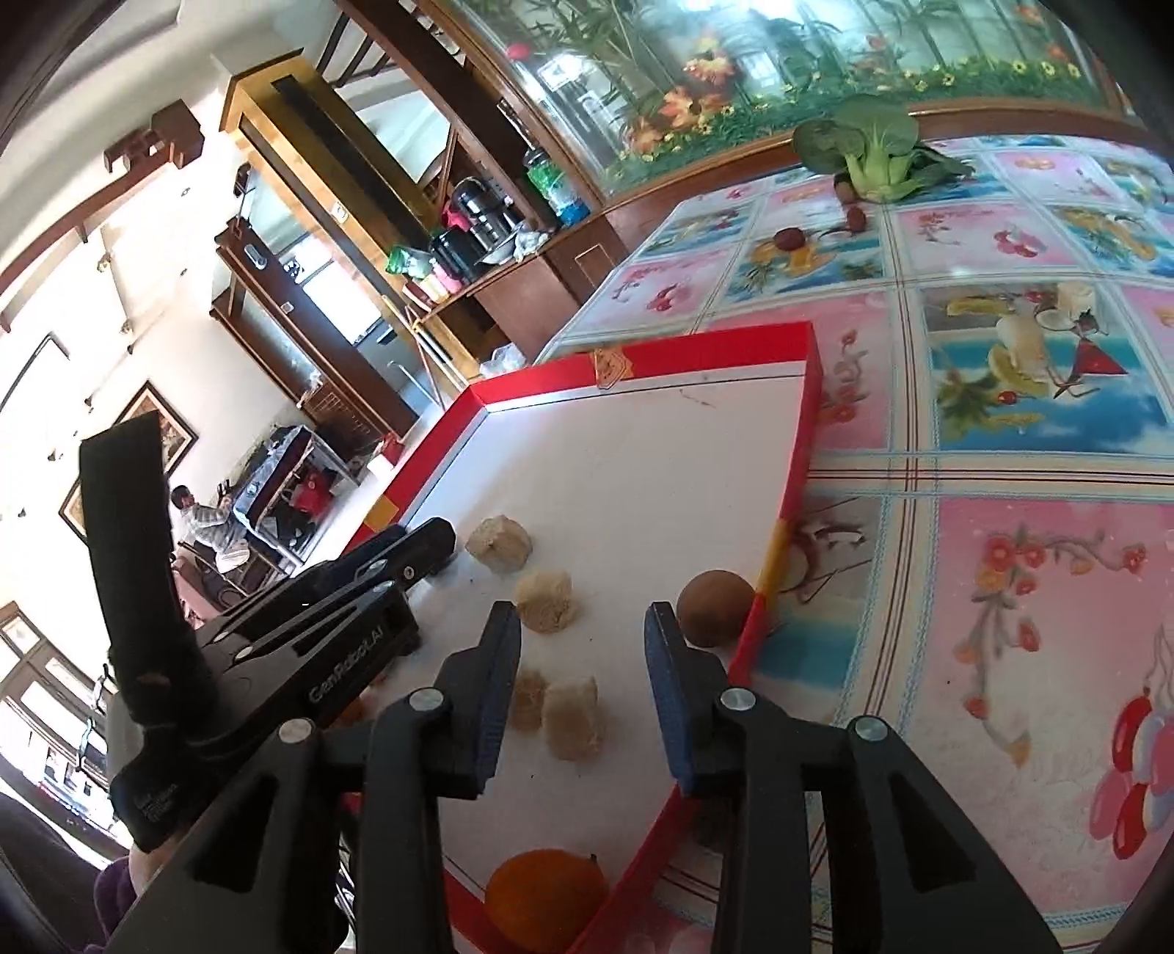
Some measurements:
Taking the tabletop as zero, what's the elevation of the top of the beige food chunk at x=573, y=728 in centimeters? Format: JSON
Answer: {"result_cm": 1.7}
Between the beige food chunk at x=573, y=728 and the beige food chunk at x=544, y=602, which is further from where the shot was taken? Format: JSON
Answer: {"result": "beige food chunk at x=544, y=602"}
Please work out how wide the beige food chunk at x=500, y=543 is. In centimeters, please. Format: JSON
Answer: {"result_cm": 2.8}
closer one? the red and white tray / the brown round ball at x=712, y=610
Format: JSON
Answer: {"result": "brown round ball"}
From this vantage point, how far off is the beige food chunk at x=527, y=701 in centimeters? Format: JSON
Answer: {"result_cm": 14.9}
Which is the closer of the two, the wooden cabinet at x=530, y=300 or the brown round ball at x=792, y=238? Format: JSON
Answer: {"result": "brown round ball"}
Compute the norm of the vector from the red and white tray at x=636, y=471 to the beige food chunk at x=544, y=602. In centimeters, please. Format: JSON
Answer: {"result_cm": 8.2}
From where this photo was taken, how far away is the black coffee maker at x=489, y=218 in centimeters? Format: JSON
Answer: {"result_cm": 154.8}
